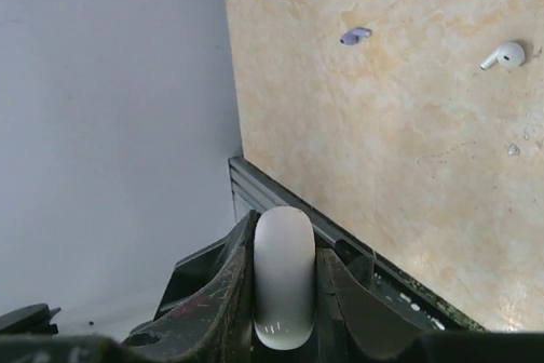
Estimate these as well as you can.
Operator: If the lavender earbud at pixel [353, 36] tows the white earbud at pixel [504, 54] behind it, which way is the pair heading in the image, left or right?
[A] left
[B] right
Robot: [A]
Operator: A robot must accept the correct claim about distance to the camera. Which does it accept: the white earbud at pixel [504, 54] is nearer or the lavender earbud at pixel [353, 36] is nearer?
[A] the white earbud is nearer
[B] the lavender earbud is nearer
Robot: [A]
Operator: Is the white earbud at pixel [504, 54] farther from the left or right edge of the photo?
[A] right
[B] left
Robot: [B]
